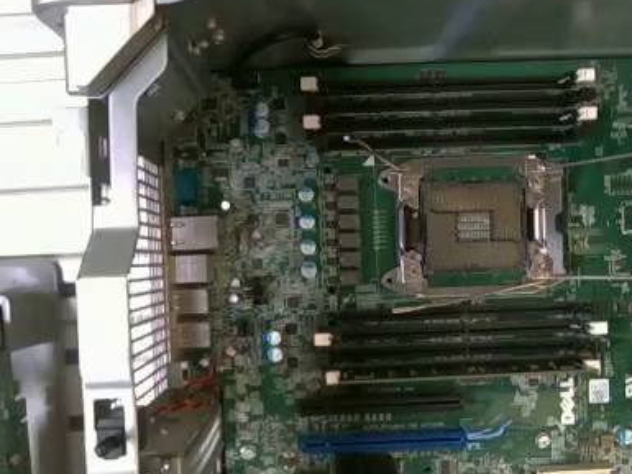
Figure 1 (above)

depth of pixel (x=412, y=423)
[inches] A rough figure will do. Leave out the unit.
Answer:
14
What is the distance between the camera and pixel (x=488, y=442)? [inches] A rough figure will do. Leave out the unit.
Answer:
14
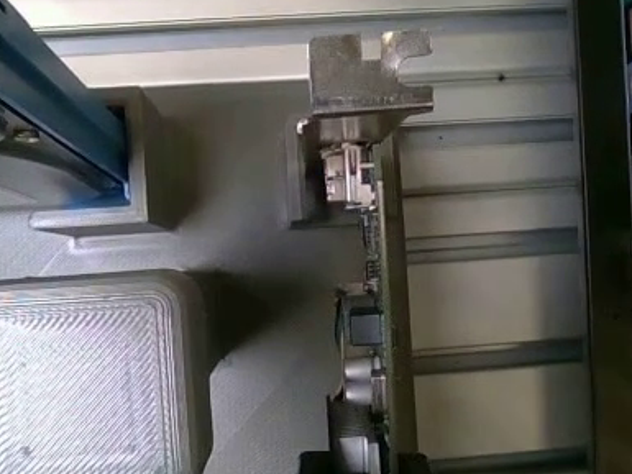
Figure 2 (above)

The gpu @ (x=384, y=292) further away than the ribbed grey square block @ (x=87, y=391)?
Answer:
yes
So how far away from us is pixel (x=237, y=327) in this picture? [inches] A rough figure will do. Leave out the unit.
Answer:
8
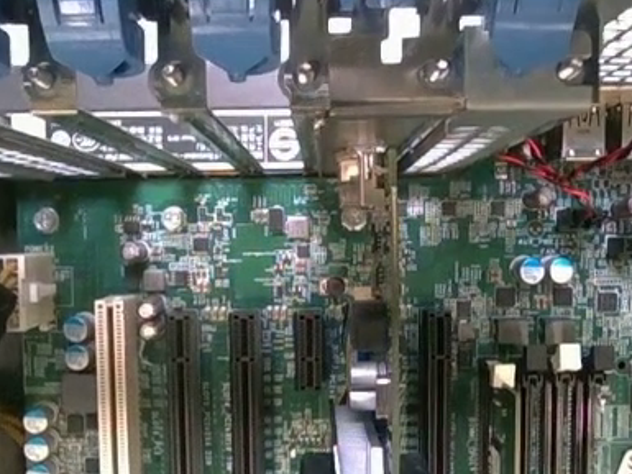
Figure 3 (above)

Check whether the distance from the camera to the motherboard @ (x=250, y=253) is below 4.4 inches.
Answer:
no
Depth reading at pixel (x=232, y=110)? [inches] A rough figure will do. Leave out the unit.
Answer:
4
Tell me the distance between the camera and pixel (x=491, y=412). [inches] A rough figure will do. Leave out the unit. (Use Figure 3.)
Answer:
8
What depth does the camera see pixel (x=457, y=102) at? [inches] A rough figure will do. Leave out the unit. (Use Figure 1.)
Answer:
14
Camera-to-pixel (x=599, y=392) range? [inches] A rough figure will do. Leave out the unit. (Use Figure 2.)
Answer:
8
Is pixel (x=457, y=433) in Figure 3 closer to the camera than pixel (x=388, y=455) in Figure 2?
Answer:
no
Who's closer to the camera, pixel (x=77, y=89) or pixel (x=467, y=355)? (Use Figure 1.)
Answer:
pixel (x=77, y=89)
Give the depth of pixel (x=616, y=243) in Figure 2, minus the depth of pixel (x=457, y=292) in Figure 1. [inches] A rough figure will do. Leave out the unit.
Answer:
-6
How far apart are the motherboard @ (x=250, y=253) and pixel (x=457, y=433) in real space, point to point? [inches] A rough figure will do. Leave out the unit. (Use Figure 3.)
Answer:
4
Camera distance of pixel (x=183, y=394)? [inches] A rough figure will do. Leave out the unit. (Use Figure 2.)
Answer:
3
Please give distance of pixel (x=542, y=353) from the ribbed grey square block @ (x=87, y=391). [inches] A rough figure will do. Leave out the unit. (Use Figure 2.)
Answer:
7
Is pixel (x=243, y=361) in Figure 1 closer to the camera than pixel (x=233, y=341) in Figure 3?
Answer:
no
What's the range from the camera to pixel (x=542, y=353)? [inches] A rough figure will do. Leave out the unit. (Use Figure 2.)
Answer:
9
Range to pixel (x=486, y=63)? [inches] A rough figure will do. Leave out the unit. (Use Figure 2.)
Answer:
9
